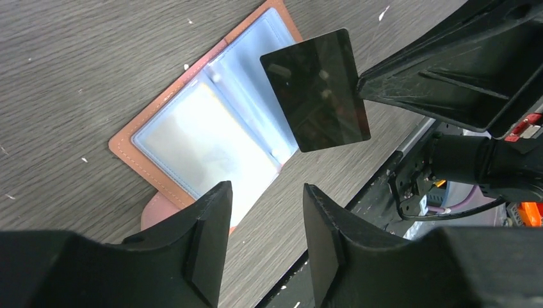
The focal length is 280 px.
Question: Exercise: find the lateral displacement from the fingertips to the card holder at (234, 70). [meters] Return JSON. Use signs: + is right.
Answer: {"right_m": -0.022}

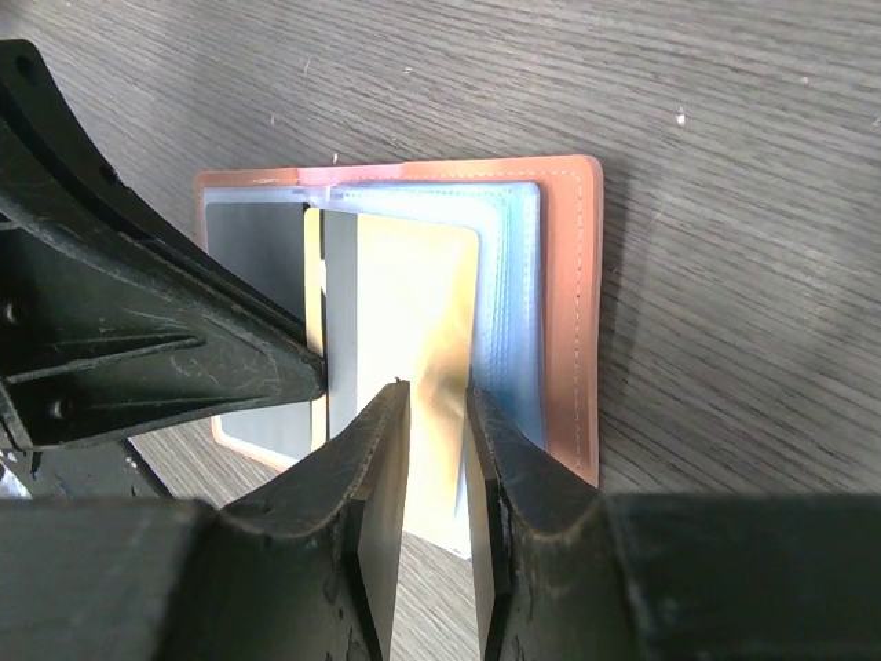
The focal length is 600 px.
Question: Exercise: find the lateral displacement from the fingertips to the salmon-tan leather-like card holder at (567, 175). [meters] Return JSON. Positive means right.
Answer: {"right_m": 0.030}

